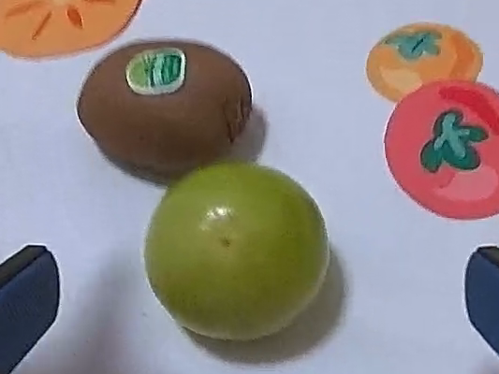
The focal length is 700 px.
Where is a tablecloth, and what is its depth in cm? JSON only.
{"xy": [22, 161], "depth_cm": 26.8}
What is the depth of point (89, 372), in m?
0.209
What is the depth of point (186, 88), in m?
0.236
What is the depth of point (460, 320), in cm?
21.0
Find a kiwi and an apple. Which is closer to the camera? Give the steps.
Kiwi: at (165, 106), depth ≈ 23.5 cm
Apple: at (237, 251), depth ≈ 18.4 cm
Depths: 18.4 < 23.5
Answer: apple
